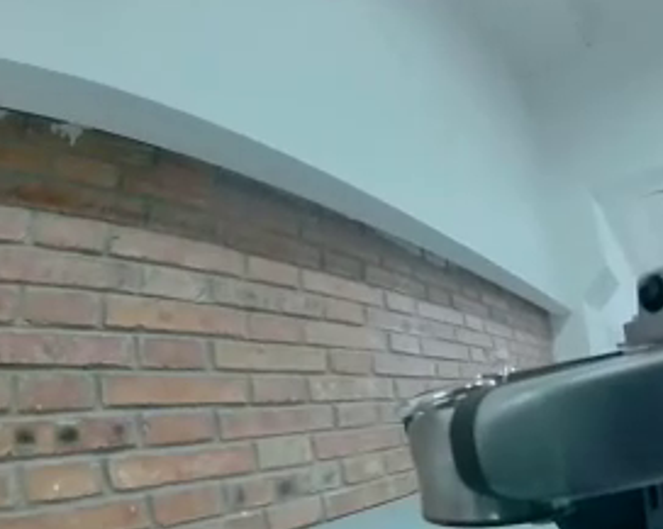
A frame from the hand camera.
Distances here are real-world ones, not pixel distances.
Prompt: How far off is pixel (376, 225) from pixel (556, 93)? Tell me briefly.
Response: From pixel (556, 93) to pixel (376, 225) it is 74.8 inches.

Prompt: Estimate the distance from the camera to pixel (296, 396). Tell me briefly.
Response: Pixel (296, 396) lies at roughly 26.7 inches from the camera.

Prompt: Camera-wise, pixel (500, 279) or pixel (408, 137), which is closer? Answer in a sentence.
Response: Of pixel (500, 279) and pixel (408, 137), the camera is closer to pixel (408, 137).

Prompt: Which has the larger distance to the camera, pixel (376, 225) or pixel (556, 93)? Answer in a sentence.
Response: Comparing pixel (556, 93) and pixel (376, 225), the more distant object is pixel (556, 93).

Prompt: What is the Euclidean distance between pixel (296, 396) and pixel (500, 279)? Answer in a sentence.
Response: Measured in 3D, the distance from pixel (296, 396) to pixel (500, 279) is 33.2 inches.

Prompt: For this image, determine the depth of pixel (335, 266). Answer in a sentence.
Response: From the viewpoint of this photo, pixel (335, 266) is 33.5 inches away.

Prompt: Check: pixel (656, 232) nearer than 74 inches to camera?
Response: No.

